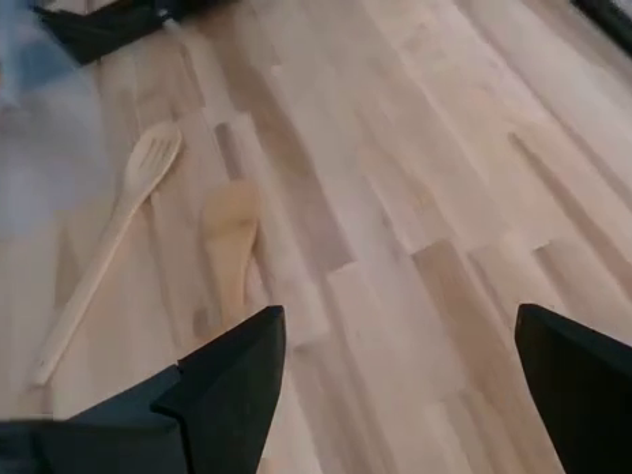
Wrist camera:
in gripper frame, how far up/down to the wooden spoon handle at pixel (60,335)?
176 mm down

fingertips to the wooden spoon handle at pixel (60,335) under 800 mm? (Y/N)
Y

